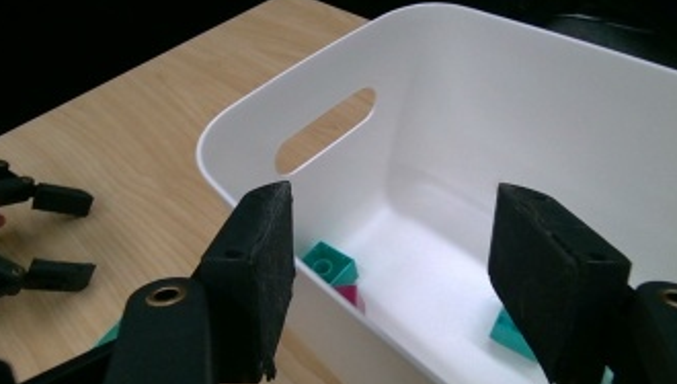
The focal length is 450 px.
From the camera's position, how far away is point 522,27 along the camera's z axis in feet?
0.774

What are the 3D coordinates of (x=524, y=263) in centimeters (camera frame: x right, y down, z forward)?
(3.7, 1.4, 8.6)

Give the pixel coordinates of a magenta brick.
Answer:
[347, 296]

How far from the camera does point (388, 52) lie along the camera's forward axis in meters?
0.272

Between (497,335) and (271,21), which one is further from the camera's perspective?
(271,21)

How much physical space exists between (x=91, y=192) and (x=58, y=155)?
3.03 inches

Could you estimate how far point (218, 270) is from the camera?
0.072 metres

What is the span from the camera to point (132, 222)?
1.239ft

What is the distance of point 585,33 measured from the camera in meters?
1.680

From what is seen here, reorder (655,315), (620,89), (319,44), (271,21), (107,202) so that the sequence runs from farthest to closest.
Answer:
(271,21), (319,44), (107,202), (620,89), (655,315)

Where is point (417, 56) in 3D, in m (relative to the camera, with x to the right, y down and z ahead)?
(0.051, -0.086, 0.284)

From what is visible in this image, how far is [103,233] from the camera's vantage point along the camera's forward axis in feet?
1.225

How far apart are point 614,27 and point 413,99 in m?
1.805

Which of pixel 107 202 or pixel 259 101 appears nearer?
pixel 259 101

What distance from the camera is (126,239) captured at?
0.366 metres

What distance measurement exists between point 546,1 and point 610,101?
5.383ft

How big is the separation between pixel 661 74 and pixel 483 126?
0.352 ft

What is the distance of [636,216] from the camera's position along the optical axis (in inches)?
9.59

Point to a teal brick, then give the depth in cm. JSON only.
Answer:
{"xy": [329, 263], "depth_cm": 29.4}
